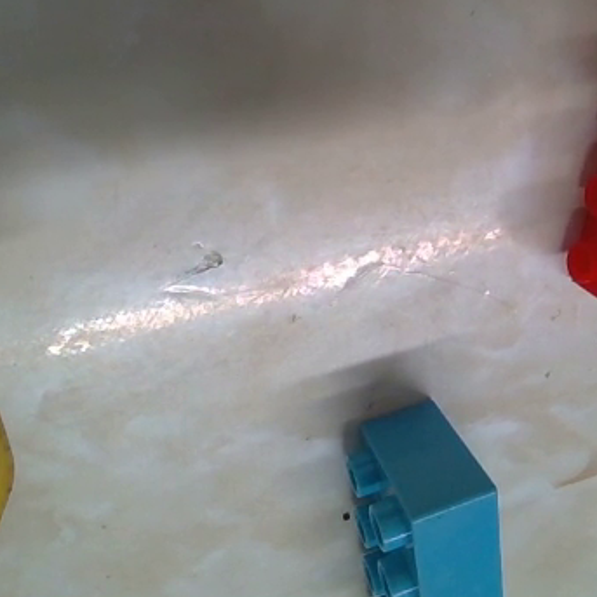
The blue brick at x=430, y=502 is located 54 millimeters from the end effector's fingertips.
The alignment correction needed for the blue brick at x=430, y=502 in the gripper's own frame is 16 millimeters to the right and 43 millimeters down.
